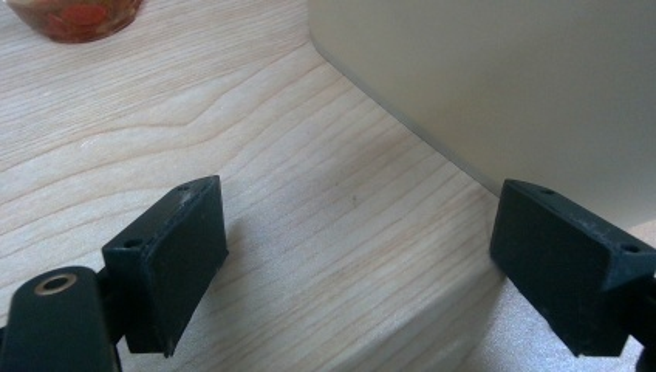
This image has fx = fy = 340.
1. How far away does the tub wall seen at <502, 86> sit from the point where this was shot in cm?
Roughly 8.6cm.
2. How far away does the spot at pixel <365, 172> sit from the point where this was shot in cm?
Roughly 11.3cm.
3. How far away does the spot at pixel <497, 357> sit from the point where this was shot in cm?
Roughly 8.8cm.
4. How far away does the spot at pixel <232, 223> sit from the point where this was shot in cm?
Roughly 10.5cm.
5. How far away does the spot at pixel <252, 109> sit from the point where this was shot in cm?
Roughly 12.4cm.
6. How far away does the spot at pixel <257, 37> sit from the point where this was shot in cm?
Roughly 14.1cm.
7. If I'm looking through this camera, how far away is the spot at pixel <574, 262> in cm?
6.5cm or so.
